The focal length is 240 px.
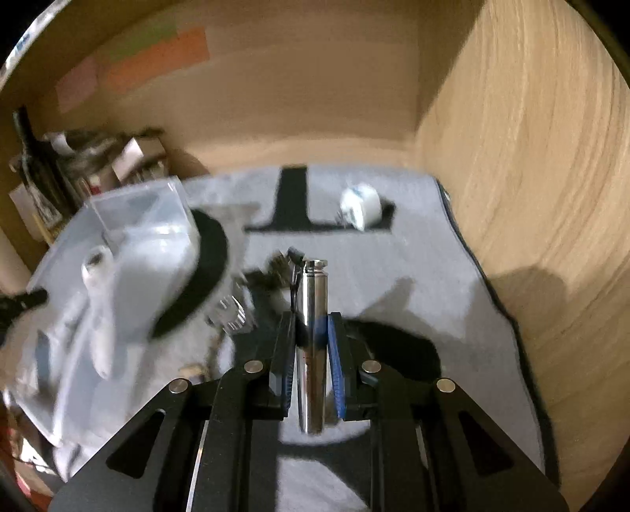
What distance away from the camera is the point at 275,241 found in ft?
0.82

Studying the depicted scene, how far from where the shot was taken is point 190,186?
337 mm

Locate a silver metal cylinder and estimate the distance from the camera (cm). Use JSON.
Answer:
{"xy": [311, 351], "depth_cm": 10.7}

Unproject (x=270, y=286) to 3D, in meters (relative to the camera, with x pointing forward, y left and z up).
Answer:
(0.203, 0.032, -0.022)

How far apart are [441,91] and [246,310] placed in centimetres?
33.6

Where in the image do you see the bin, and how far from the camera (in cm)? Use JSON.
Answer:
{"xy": [130, 221], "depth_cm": 24.7}

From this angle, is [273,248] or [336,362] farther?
[273,248]

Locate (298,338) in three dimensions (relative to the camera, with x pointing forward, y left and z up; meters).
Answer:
(0.110, 0.005, -0.037)

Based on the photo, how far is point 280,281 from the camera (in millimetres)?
203

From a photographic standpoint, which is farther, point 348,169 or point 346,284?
point 348,169

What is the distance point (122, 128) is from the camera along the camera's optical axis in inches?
11.88

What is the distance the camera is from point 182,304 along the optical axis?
0.20 metres

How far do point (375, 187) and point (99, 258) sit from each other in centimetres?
34.0

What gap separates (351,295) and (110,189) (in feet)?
1.36

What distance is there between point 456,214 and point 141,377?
0.36m

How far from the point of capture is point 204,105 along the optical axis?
0.30 metres

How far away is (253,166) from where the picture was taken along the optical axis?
1.267 ft

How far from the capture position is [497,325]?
151 mm
